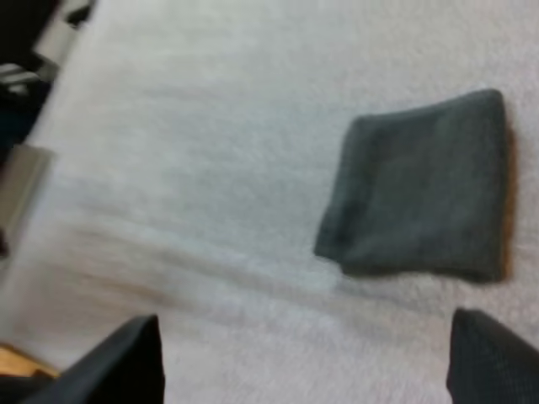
Can you see the folded towel?
Answer:
Yes.
